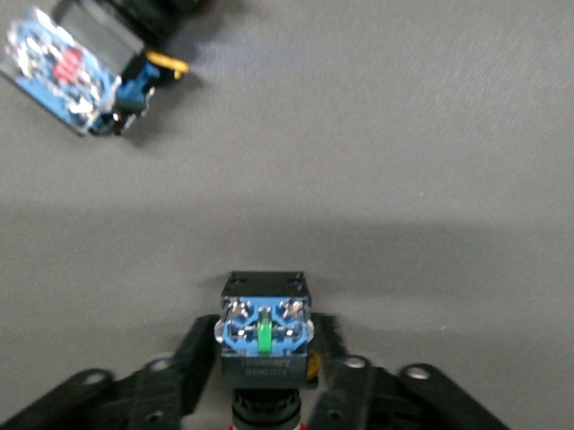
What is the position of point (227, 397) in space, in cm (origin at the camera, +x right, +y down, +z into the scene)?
(-3.0, 8.7, 16.8)

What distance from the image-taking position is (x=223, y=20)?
0.136m

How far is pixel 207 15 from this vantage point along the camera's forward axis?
5.33 inches

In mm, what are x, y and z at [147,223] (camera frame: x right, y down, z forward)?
(-62, 2, 151)

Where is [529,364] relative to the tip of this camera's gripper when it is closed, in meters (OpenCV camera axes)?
(0.128, 0.009, 0.005)

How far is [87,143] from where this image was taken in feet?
0.472

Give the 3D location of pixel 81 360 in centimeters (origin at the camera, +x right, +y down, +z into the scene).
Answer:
(-9.9, 6.7, 16.3)

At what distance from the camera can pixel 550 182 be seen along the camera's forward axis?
15.2 cm

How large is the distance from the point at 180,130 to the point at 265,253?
63mm

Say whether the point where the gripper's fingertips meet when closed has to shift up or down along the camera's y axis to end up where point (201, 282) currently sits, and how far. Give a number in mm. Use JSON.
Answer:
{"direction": "up", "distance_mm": 33}

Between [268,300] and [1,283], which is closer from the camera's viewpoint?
[268,300]

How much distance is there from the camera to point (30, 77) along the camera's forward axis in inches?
4.39

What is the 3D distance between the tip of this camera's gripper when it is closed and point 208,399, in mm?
40

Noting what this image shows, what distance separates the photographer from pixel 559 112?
0.147m

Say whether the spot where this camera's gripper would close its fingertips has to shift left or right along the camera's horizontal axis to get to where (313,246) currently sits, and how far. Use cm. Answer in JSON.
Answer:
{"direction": "right", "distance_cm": 2.1}

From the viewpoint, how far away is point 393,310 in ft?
0.532

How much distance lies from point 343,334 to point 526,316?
88 millimetres

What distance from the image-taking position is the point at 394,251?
156mm

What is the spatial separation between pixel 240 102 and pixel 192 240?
63 millimetres

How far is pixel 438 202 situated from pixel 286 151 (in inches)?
2.77

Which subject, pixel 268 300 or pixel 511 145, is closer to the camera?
pixel 268 300

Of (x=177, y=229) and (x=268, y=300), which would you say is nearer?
(x=268, y=300)

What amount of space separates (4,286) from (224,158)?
11.5 cm

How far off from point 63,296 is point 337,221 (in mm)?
128

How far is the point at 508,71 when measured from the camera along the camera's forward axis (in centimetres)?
14.3
